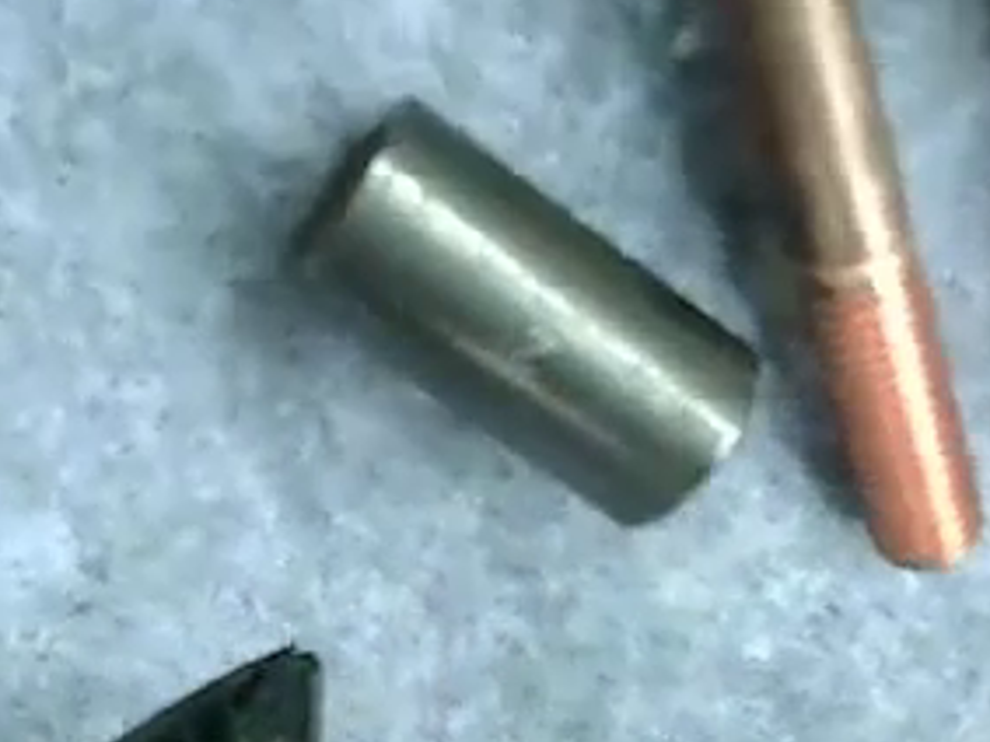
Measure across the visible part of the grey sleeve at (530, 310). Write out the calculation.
Actual size: about 1.6 cm
Edge pixels: (466, 398), (591, 230)
Size in the image = sqrt((591 - 466)^2 + (398 - 230)^2) = 209 px
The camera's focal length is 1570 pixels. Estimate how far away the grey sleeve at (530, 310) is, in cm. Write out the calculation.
Distance from the camera = focal length * actual size / size in the image = 1570 * 1.6 / 209 = 12.0 cm
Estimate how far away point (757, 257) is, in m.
0.13
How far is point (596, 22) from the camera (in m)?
0.12
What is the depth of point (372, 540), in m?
0.14
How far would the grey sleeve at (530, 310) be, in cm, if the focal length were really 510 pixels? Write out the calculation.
Distance from the camera = focal length * actual size / size in the image = 510 * 1.6 / 209 = 3.9 cm
